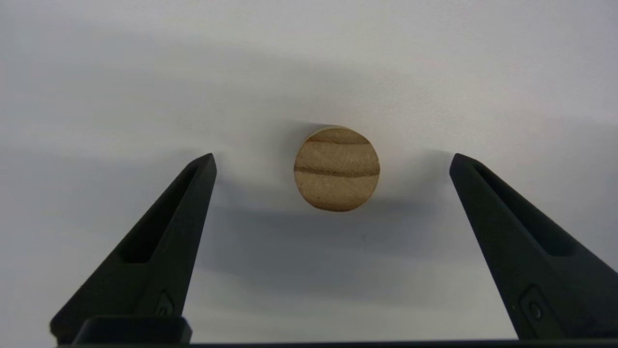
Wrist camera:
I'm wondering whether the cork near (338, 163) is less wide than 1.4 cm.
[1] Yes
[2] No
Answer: [2] No
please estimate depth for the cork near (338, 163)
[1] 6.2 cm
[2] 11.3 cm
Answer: [2] 11.3 cm
